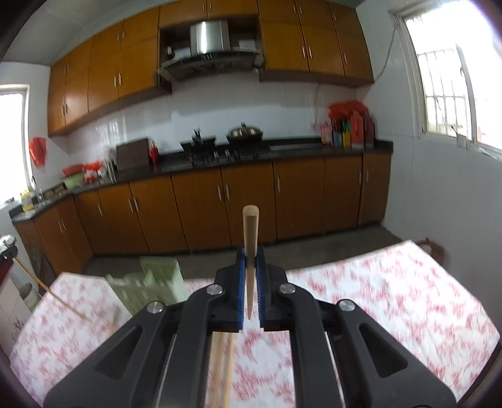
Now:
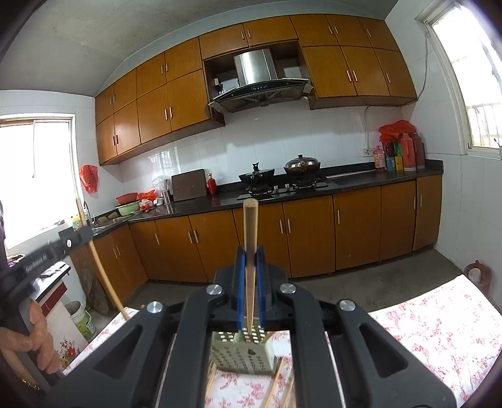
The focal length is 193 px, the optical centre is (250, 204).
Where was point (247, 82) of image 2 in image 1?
[198, 51]
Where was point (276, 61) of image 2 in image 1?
[233, 33]
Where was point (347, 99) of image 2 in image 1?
[298, 74]
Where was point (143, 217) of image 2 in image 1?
[87, 188]
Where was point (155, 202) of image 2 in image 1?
[99, 173]
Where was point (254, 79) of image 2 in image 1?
[206, 49]
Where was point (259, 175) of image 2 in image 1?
[200, 142]
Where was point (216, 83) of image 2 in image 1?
[169, 52]
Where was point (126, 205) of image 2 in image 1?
[72, 177]
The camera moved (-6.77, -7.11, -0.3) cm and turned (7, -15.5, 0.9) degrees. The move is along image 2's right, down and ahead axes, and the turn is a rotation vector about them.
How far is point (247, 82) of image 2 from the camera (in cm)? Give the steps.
Same point in image 1: (198, 51)
Lens distortion: too large to triangulate
Estimated depth ≈ 142.0 cm
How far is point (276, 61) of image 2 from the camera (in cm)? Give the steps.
Same point in image 1: (233, 33)
Lens distortion: too large to triangulate
Estimated depth ≈ 157.7 cm
